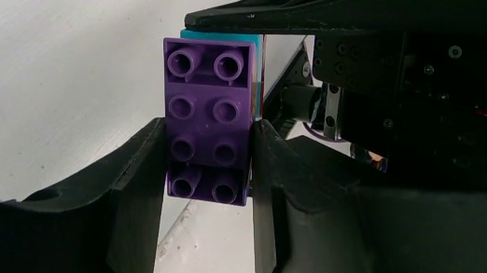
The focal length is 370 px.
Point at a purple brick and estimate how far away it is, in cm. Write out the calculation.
Position in the image: (208, 88)
Edges: (165, 119), (251, 123)
Span in pixels = √((251 − 165)² + (123 − 119)²) = 86 px
Actual span ≈ 3.2 cm
Depth = focal length × actual span / span in pixels = 370 × 3.2 / 86 = 13.8 cm
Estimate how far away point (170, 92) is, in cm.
13.5
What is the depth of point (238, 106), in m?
0.13
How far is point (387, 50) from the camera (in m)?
0.16
